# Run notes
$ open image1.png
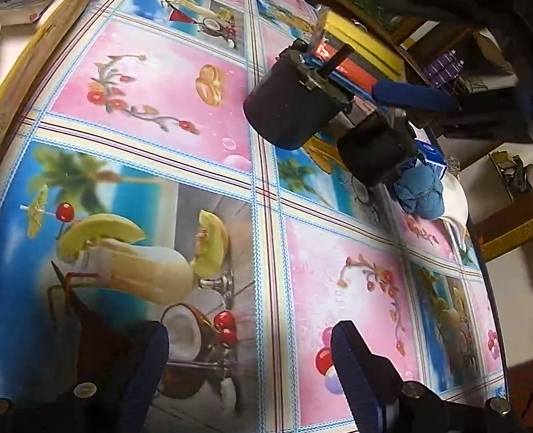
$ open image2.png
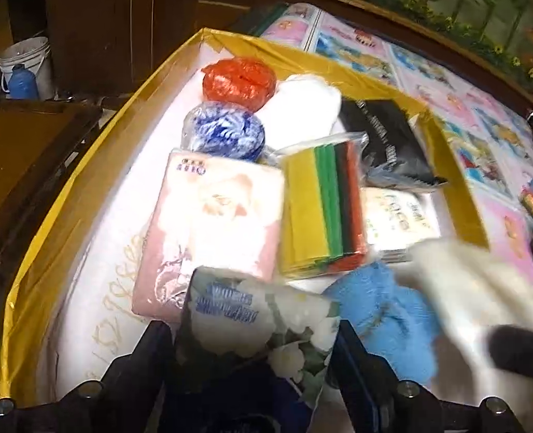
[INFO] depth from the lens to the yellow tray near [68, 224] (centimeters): 12
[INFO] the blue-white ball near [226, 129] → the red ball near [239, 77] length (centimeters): 7
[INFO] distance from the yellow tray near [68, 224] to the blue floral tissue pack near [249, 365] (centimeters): 9
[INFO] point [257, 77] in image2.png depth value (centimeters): 23
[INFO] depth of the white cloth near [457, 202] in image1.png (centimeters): 33
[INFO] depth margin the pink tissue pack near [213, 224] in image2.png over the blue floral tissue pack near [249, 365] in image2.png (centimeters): 4
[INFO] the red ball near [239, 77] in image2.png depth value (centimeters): 23
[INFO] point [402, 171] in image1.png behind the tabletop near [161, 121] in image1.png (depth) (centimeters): 12
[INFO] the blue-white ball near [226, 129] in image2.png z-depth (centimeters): 18
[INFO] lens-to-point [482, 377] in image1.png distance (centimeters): 27
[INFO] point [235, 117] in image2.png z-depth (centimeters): 19
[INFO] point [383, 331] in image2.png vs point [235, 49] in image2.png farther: point [235, 49] in image2.png
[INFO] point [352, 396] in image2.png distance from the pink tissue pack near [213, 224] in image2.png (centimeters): 9
